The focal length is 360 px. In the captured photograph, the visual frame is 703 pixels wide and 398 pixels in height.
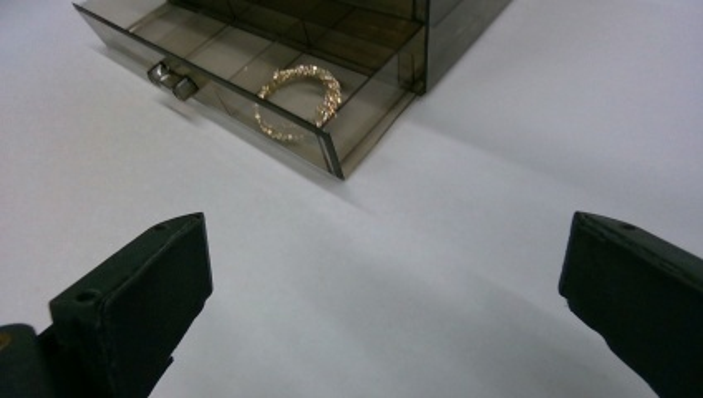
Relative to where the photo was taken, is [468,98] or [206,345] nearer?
[206,345]

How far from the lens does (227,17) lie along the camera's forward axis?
241 millimetres

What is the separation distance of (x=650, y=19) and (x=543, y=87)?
0.259 feet

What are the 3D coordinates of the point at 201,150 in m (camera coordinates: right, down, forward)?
(-0.075, -0.025, 0.181)

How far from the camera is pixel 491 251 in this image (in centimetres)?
12.9

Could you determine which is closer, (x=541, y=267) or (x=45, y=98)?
(x=541, y=267)

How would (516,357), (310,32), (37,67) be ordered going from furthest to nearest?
(37,67), (310,32), (516,357)

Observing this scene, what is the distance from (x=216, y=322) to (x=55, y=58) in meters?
0.257

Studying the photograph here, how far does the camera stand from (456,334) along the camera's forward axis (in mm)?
115

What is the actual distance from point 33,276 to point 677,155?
26.8cm

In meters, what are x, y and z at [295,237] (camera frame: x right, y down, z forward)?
(-0.022, 0.015, 0.144)

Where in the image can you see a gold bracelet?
[300, 98]

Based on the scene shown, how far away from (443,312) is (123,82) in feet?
0.772

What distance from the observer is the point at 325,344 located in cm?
11.9

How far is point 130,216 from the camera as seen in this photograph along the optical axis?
0.535ft

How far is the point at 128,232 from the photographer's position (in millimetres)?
158

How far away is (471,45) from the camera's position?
0.196 m

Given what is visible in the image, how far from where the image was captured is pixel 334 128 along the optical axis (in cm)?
14.1
